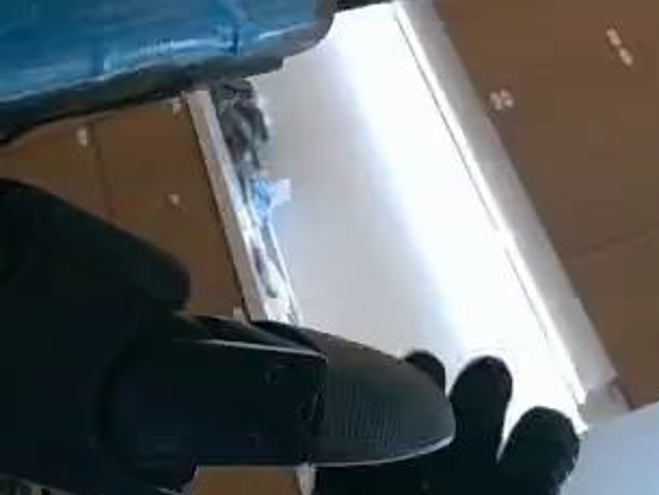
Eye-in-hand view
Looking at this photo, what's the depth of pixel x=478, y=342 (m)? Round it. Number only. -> 2.0
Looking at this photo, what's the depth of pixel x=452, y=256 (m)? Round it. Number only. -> 2.1
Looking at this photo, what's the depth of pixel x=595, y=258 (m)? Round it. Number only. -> 1.9
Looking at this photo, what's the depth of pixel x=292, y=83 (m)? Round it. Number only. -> 2.4
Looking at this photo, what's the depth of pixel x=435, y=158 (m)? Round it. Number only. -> 2.3
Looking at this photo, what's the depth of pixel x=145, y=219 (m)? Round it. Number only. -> 2.1
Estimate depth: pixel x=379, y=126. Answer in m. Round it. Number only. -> 2.3
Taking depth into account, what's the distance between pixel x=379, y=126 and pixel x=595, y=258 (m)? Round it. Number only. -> 0.7
